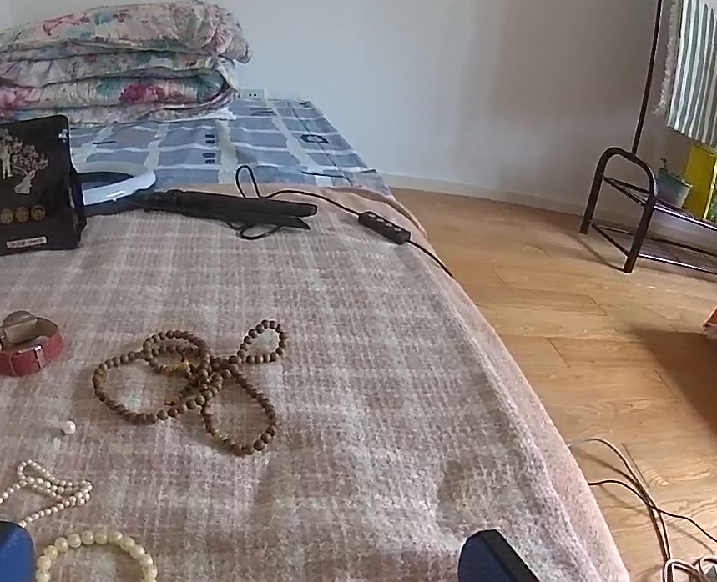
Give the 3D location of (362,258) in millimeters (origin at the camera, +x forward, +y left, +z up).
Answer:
(549, -5, 34)

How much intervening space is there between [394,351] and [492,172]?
174.8 cm

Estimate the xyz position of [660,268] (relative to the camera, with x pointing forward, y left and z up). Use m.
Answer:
(1.801, -1.217, 0.141)

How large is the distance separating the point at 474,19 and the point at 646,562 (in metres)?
1.732

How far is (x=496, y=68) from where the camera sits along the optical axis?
70.22 inches

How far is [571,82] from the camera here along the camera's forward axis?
1.850m

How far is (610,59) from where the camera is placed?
71.58 inches

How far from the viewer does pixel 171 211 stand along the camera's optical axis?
0.602 m

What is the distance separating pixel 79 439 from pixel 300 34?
64.50 inches

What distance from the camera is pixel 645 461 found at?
2.733 feet

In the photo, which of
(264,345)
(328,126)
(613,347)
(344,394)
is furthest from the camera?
(328,126)

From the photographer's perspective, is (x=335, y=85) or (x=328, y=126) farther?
(x=335, y=85)

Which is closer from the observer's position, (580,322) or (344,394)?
(344,394)

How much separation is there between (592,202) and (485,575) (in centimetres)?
202.5

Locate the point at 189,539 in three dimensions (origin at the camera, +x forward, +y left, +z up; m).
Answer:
(0.231, 0.084, -0.127)

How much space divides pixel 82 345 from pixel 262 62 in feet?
4.947

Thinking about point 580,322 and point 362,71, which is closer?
point 580,322

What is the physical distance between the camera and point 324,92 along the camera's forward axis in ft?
5.617

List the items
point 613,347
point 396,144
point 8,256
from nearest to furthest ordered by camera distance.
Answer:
1. point 8,256
2. point 613,347
3. point 396,144

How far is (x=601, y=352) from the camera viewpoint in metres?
1.149

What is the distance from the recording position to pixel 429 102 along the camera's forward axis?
5.929 ft

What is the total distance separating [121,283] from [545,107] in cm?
190.2

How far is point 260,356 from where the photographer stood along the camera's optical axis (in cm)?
36.5
